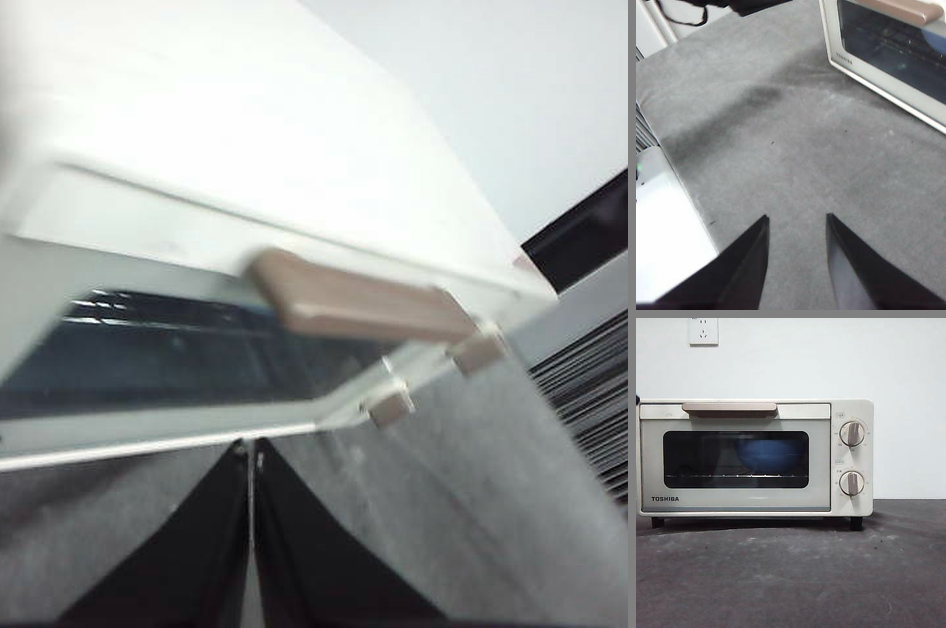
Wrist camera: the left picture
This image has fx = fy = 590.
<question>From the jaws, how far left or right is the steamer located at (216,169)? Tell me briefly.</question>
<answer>Approximately 0.4in left.</answer>
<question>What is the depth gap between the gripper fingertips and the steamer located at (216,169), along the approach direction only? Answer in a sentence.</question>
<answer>It's 2.1in.</answer>
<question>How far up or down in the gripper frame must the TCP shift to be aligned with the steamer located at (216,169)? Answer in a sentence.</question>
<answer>The steamer located at (216,169) is 2.0in up.</answer>
